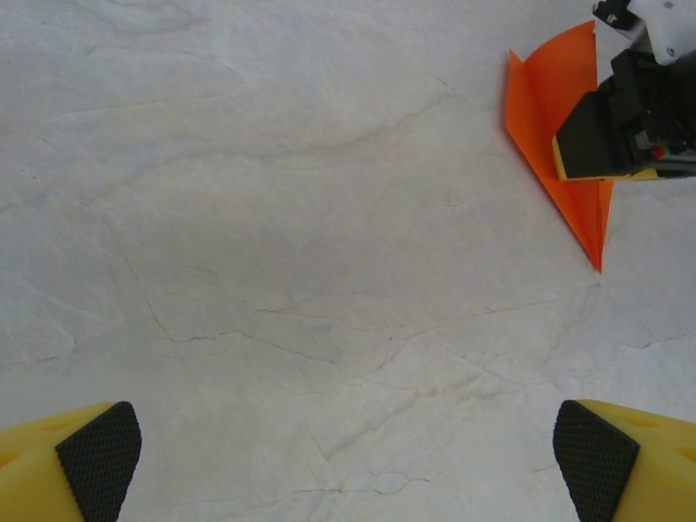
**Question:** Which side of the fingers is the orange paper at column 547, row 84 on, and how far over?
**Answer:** Right by 16.6 centimeters.

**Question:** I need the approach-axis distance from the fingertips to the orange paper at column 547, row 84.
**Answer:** 30.1 centimeters.

